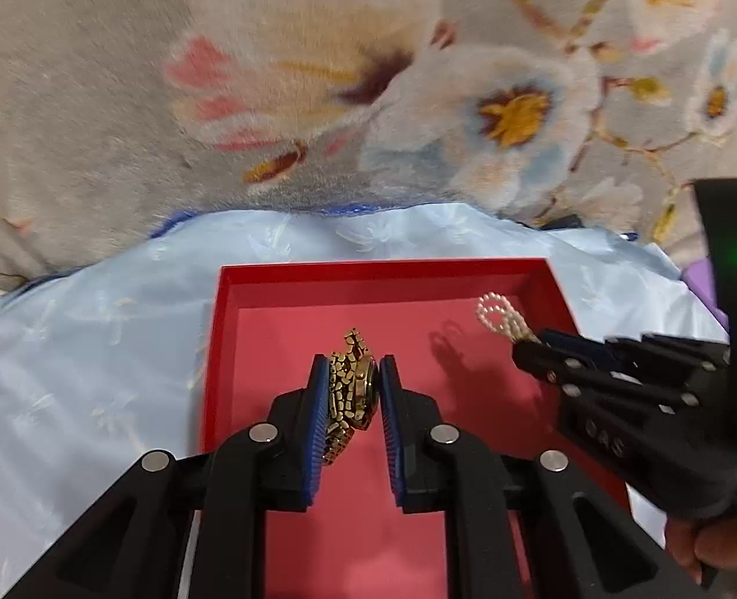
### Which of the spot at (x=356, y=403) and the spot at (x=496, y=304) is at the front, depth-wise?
The spot at (x=356, y=403).

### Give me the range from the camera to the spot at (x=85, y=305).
25 cm.

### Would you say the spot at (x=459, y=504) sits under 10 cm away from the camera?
Yes.

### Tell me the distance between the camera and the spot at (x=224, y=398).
21 cm.

